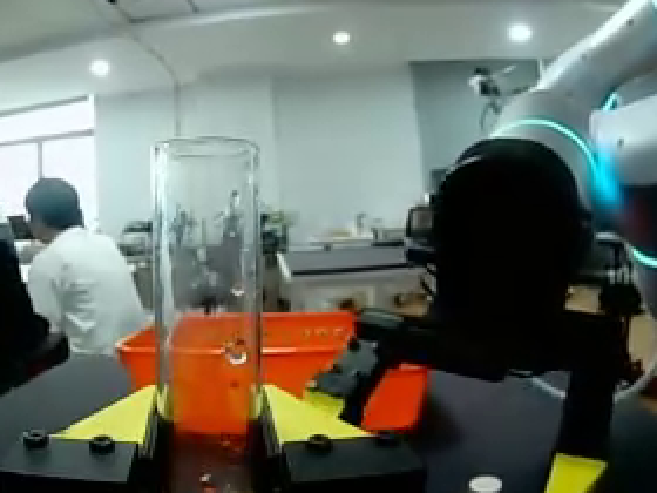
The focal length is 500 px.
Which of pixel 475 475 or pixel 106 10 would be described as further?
pixel 106 10

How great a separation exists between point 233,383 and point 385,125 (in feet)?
17.492

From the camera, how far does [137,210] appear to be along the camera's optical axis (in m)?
5.081

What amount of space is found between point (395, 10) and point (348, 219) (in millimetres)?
2211

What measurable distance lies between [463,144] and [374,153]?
1035 mm

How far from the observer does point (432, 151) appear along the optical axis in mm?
5292

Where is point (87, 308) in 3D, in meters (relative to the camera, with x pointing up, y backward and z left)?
(-0.213, -1.462, 0.761)

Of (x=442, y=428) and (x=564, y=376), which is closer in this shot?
(x=442, y=428)

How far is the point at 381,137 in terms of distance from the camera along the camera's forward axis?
5.217m

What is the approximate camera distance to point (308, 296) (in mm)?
1823

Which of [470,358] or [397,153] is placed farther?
[397,153]

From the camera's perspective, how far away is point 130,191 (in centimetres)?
506.3

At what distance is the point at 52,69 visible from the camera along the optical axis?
3964 mm

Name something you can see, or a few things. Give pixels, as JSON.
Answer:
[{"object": "test tube", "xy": [207, 325]}]

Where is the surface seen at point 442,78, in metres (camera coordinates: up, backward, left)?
(1.811, -5.266, -1.335)

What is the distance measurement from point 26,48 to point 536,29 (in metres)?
4.749

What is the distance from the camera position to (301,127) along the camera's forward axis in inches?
202.09

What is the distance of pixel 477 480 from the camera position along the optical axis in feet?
0.992
